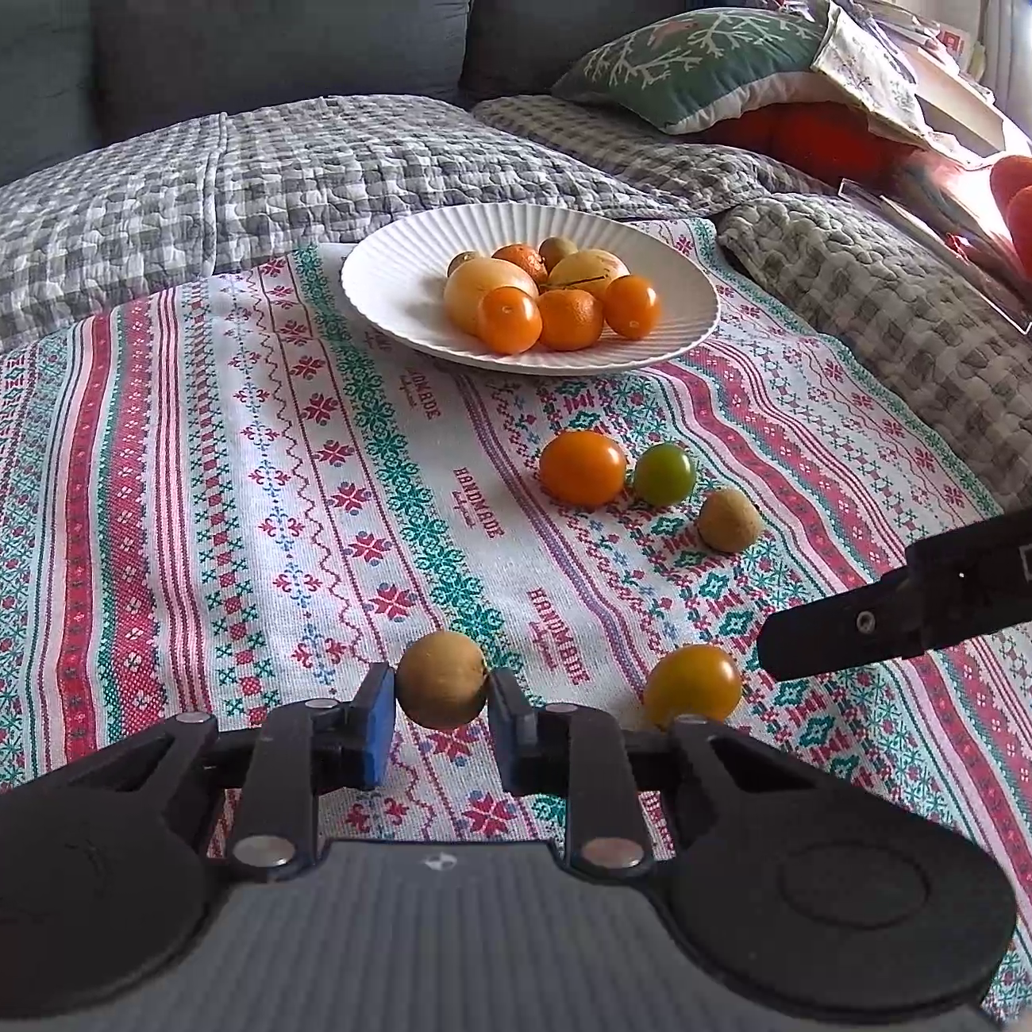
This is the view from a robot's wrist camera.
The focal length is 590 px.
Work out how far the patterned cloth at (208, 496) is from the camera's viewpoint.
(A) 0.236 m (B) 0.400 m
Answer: A
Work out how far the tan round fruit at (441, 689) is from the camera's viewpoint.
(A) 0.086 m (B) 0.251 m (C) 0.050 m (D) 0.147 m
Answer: D
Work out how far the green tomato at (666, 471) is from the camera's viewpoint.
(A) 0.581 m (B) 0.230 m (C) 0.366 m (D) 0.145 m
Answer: B
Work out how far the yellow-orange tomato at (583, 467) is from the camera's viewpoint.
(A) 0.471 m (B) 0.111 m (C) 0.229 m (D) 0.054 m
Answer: C
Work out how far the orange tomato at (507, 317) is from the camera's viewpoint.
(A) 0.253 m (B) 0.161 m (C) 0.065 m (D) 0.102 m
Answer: A
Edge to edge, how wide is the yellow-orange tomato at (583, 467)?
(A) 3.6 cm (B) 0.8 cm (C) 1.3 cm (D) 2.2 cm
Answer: A
